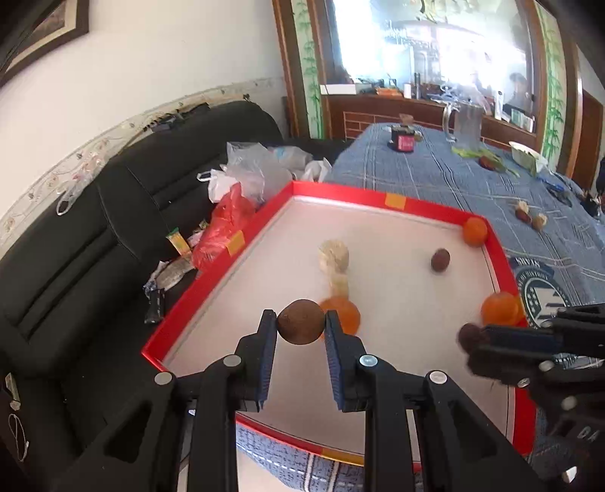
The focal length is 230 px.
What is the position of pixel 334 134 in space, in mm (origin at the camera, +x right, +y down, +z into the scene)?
(209, -737, 1266)

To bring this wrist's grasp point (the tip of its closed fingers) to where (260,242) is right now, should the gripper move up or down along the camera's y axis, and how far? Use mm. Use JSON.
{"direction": "up", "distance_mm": 49}

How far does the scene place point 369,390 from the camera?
6.7cm

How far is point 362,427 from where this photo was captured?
0.106m

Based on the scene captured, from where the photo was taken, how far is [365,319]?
16.4cm

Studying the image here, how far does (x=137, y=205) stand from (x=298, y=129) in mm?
1145

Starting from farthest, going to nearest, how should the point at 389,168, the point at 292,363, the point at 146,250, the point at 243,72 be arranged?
1. the point at 243,72
2. the point at 146,250
3. the point at 389,168
4. the point at 292,363

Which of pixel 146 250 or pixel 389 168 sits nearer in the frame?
pixel 389 168

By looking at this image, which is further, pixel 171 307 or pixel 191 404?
pixel 171 307

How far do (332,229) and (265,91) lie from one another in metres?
1.563

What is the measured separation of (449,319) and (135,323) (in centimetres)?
80.9

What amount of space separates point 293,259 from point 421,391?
16.9cm

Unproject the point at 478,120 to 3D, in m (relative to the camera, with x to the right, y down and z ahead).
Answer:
(0.450, -0.343, 0.382)

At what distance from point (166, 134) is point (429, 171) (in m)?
0.982

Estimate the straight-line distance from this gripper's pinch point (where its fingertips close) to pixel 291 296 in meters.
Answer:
0.055

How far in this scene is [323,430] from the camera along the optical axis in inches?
4.22

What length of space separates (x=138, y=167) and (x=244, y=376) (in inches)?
37.36

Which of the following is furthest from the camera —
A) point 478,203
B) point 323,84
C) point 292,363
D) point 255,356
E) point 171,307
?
point 323,84

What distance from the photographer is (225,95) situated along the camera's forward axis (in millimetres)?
1098

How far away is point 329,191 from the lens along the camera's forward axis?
285mm

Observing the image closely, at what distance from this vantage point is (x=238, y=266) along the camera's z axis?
21.1 centimetres

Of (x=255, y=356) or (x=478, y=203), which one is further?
(x=478, y=203)

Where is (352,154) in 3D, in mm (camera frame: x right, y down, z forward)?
(106, -206, 437)

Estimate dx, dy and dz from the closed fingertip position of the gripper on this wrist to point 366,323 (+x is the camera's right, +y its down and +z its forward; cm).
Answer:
(4.9, 1.4, 3.0)

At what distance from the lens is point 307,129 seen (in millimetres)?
1456

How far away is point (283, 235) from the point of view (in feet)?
0.808

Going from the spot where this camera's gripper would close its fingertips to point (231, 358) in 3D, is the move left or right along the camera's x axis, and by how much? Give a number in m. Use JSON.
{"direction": "left", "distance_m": 0.025}
